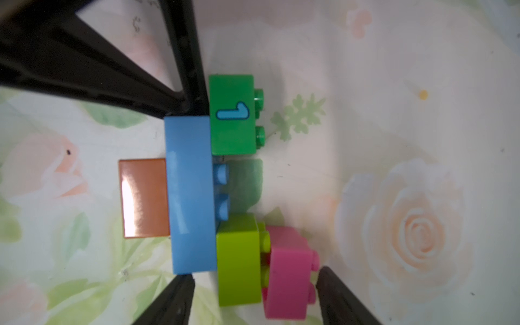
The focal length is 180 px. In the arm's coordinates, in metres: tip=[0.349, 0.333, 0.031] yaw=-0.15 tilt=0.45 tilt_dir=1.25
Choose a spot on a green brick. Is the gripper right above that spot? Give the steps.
Green brick: at (242, 236)
Spot straight below the gripper: (256, 273)
Error right in the picture ≈ -0.008 m
Error up in the picture ≈ 0.023 m
Picture right, in the arm's axes = (cos(yaw), sin(yaw)) = (cos(-0.15), sin(-0.15)) = (0.989, -0.149)
Picture up, in the arm's axes = (-sin(yaw), cos(yaw)) = (0.149, 0.989)
Move = error right · picture right + error up · picture up = -0.008 · (0.989, -0.149) + 0.023 · (0.149, 0.989) = (-0.004, 0.024) m
Goal = tip + move = (0.349, 0.333) + (-0.004, 0.024) = (0.345, 0.357) m
Length of the move = √((-0.004)² + 0.024²) = 0.024 m
Lined up (within 0.02 m)? 0.024 ≥ 0.02, so no
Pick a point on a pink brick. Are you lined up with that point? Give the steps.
Pink brick: at (288, 295)
Spot straight below the gripper: (256, 273)
Error right in the picture ≈ 0.014 m
Error up in the picture ≈ -0.004 m
Picture right, in the arm's axes = (cos(yaw), sin(yaw)) = (cos(-0.15), sin(-0.15)) = (0.989, -0.149)
Picture up, in the arm's axes = (-sin(yaw), cos(yaw)) = (0.149, 0.989)
Move = error right · picture right + error up · picture up = 0.014 · (0.989, -0.149) + (-0.004) · (0.149, 0.989) = (0.013, -0.006) m
Goal = tip + move = (0.349, 0.333) + (0.013, -0.006) = (0.362, 0.327) m
Length of the move = √(0.013² + (-0.006)²) = 0.014 m
Lined up (within 0.02 m)? 0.014 < 0.02, so yes
